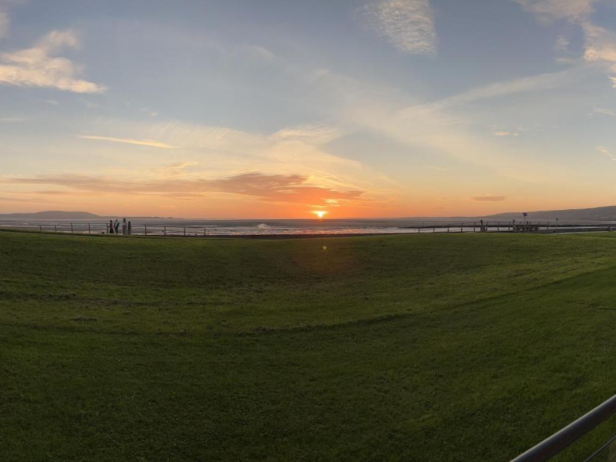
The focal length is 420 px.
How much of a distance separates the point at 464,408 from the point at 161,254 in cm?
1795

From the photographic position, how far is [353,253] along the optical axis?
23312 mm

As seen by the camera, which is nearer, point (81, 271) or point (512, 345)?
point (512, 345)

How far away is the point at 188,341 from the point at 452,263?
14.0m

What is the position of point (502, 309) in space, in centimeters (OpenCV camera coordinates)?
(547, 220, 1147)

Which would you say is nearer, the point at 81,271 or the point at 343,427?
the point at 343,427

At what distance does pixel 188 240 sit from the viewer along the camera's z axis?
26.8 meters

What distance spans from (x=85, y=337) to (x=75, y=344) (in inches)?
19.9

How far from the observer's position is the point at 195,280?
1763cm

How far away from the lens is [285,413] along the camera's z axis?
6.94 metres

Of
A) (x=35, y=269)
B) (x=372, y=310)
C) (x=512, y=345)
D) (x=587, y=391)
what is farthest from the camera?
(x=35, y=269)

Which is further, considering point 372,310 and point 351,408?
point 372,310

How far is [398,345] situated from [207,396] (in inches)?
178

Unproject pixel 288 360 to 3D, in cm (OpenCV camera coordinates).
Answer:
(-41, 281, 910)

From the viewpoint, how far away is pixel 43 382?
788 centimetres

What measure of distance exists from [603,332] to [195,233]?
135 feet

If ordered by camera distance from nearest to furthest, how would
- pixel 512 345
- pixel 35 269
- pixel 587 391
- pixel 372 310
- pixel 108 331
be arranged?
pixel 587 391, pixel 512 345, pixel 108 331, pixel 372 310, pixel 35 269

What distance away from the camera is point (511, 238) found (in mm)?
25605

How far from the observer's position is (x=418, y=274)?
60.1ft

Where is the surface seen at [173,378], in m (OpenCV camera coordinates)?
(-2.61, 2.87, 8.24)

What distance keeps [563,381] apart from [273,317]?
7.72 m

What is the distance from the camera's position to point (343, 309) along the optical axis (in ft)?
43.3

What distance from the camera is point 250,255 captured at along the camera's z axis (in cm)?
2246
